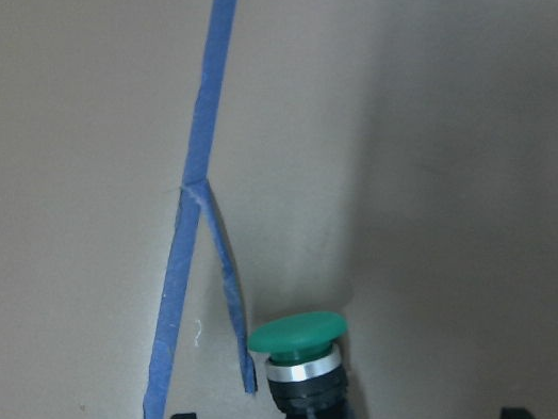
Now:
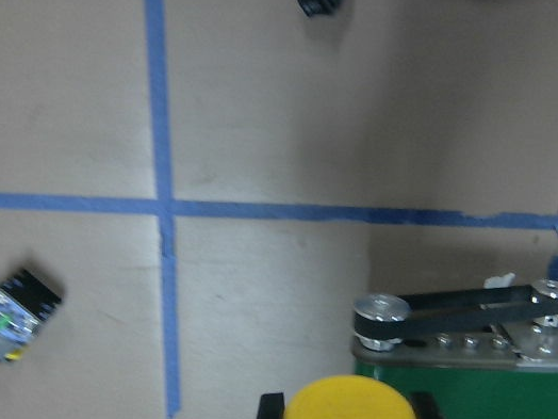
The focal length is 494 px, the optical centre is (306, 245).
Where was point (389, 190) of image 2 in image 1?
out of view
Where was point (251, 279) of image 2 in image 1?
out of view
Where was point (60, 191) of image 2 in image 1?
out of view
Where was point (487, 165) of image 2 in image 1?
out of view
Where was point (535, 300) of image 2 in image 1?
out of view
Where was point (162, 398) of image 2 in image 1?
out of view
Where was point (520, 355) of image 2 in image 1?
out of view
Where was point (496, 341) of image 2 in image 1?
out of view
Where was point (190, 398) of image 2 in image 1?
out of view
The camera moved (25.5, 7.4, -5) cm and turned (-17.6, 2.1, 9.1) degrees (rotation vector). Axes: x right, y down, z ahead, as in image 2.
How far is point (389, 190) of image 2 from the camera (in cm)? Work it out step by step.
Same point in image 1: out of view, so can't triangulate
Depth ≈ 28.9 cm
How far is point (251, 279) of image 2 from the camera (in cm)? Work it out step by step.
Same point in image 1: out of view, so can't triangulate
Depth ≈ 30.9 cm
